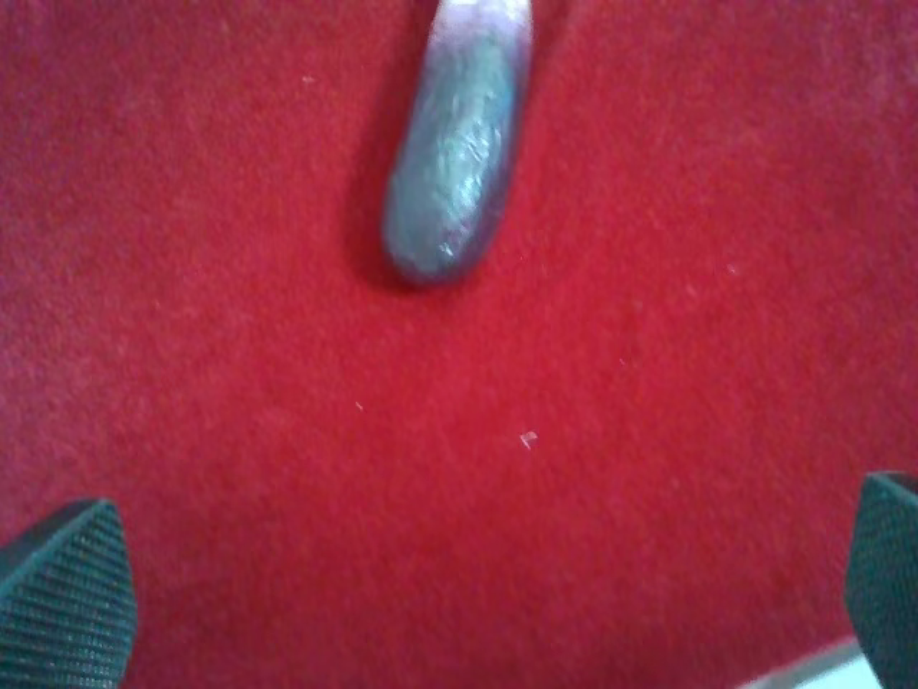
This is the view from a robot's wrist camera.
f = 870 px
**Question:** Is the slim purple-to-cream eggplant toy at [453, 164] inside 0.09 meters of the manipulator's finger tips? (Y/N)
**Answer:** N.

